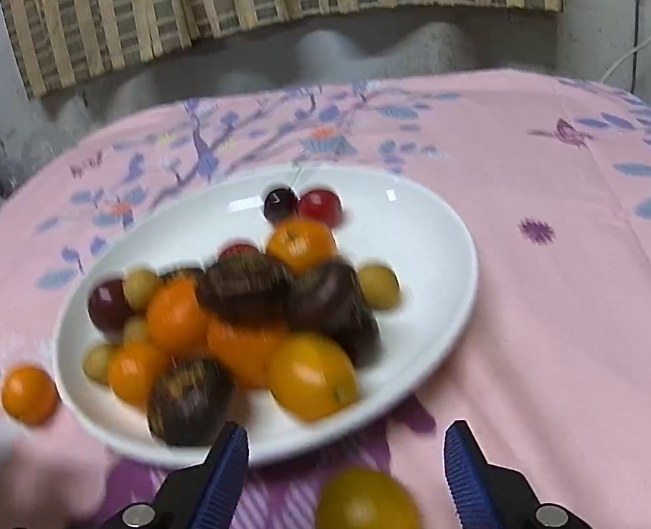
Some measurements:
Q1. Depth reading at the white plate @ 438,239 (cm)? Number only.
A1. 26.1

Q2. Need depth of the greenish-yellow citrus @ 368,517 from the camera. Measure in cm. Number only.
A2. 13.0

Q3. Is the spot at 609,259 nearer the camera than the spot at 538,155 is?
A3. Yes

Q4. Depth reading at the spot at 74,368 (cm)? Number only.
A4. 21.9

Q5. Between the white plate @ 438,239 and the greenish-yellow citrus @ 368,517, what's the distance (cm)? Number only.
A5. 17.3

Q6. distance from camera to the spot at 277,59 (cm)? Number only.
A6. 100.1

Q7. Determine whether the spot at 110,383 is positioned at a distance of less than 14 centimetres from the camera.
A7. No

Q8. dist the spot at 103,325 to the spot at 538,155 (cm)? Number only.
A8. 38.6

